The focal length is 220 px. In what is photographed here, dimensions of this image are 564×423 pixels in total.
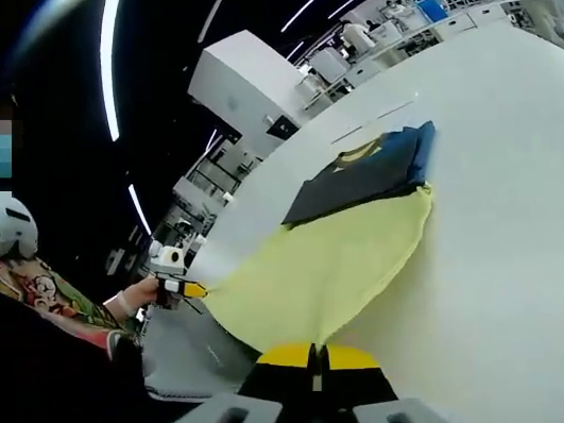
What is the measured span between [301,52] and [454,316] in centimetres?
643.1

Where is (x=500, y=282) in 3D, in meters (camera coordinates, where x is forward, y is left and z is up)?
(0.099, -0.158, -0.047)

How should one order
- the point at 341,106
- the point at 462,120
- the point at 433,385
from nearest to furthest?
the point at 433,385 < the point at 462,120 < the point at 341,106

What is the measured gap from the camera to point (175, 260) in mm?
457

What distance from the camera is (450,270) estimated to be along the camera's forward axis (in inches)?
5.70

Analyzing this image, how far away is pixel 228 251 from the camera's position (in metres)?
0.82

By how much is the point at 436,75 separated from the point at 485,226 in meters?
0.52

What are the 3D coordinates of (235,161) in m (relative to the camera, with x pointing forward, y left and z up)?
(6.114, 1.325, 1.419)

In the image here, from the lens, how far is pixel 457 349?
3.88 inches

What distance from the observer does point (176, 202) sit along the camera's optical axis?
617.2 cm

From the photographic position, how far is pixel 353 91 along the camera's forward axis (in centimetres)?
102.1

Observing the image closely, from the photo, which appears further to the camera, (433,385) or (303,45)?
(303,45)

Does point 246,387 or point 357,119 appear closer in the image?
point 246,387

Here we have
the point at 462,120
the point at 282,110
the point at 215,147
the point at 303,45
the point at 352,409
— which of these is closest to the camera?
the point at 352,409

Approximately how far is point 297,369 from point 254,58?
11.462 feet

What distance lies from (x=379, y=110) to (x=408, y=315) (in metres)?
0.56

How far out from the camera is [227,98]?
2987mm

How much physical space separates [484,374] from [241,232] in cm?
82.3

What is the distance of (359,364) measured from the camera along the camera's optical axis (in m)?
0.07

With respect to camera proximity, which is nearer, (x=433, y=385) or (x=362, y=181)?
(x=433, y=385)

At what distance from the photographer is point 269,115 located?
2945 mm

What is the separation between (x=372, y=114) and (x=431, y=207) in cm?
46.2

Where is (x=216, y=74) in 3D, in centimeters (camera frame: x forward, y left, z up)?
(268.8, 99.7, 195.1)
